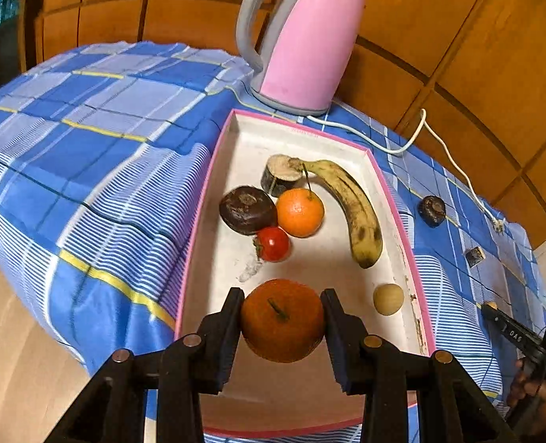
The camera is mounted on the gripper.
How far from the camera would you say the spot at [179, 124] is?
Around 267 mm.

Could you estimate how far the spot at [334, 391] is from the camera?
Around 134 mm.

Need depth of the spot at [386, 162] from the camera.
Around 355 mm.

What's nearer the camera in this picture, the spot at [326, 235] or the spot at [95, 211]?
The spot at [95, 211].

